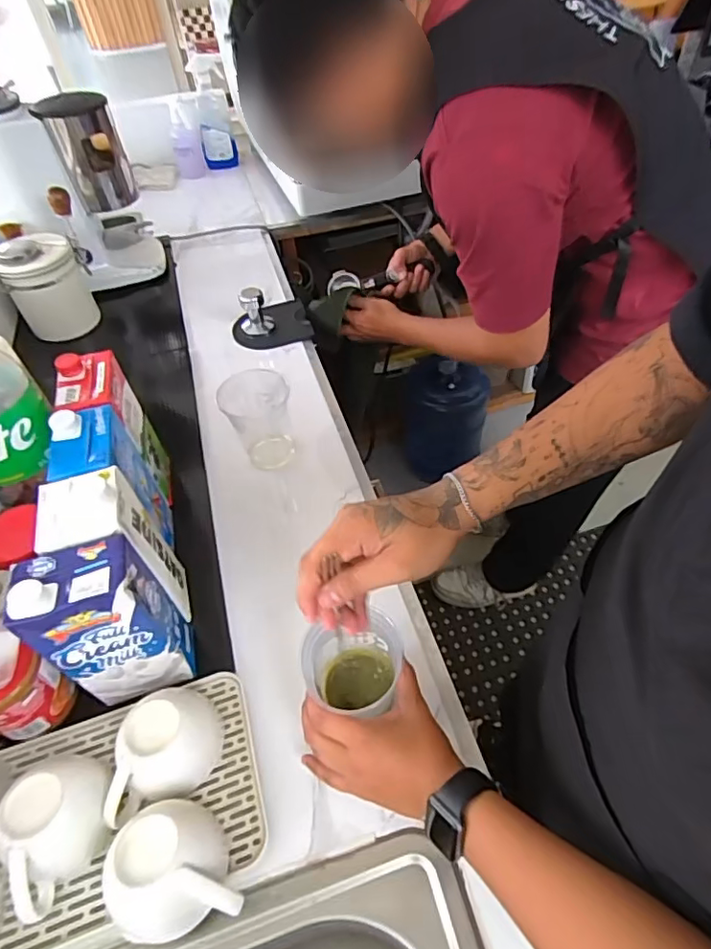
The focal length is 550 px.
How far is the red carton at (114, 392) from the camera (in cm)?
67.8
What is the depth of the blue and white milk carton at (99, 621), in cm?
51.8
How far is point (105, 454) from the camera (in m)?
0.58
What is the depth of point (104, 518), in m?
0.52
